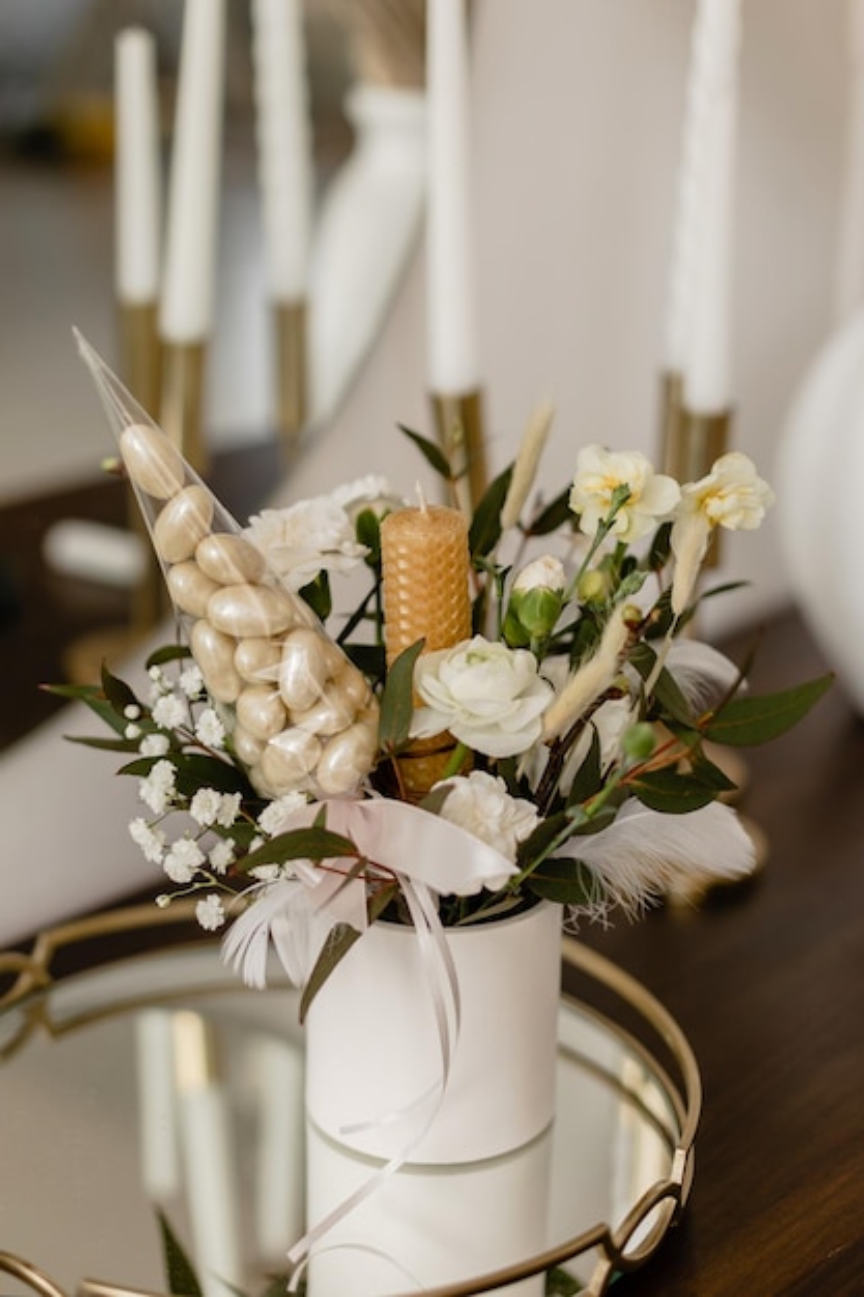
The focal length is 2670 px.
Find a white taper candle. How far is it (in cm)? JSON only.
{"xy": [135, 168], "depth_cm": 129.9}
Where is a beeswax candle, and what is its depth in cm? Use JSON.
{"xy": [425, 610], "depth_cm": 112.1}
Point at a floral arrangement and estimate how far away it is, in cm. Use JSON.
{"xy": [434, 699], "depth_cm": 107.6}
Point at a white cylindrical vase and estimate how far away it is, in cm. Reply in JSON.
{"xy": [407, 1053], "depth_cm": 112.9}
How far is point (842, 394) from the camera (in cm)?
162.0
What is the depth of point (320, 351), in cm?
144.2
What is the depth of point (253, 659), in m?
1.079
